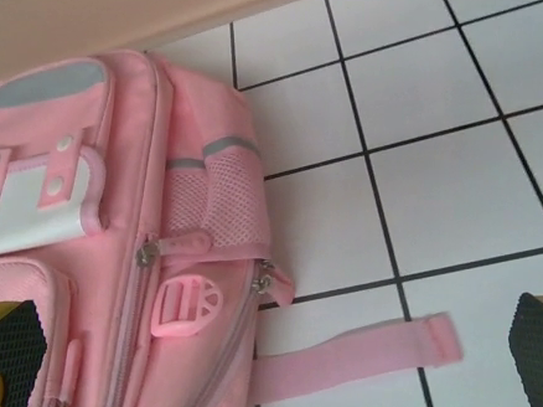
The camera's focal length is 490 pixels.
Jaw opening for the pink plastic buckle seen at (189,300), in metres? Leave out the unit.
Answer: 0.04
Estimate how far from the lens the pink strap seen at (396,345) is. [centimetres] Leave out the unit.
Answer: 29
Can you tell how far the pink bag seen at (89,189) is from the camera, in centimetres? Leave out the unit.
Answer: 30
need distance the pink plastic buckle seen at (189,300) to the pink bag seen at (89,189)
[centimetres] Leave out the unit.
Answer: 9
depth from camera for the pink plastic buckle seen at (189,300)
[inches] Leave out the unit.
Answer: 11
